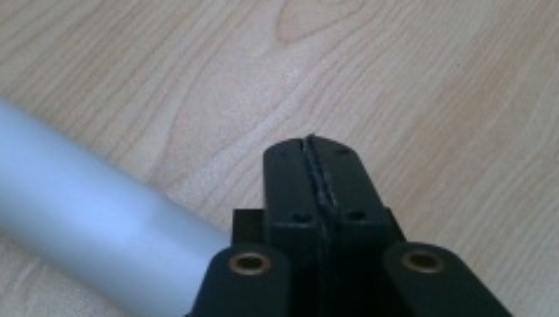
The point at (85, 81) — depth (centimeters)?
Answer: 13.4
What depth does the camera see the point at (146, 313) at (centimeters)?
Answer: 8.9
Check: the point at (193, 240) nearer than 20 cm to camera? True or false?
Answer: True.
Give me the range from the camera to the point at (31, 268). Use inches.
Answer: 4.5
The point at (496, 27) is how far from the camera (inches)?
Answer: 6.4
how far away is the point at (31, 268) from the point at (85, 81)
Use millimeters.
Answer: 51
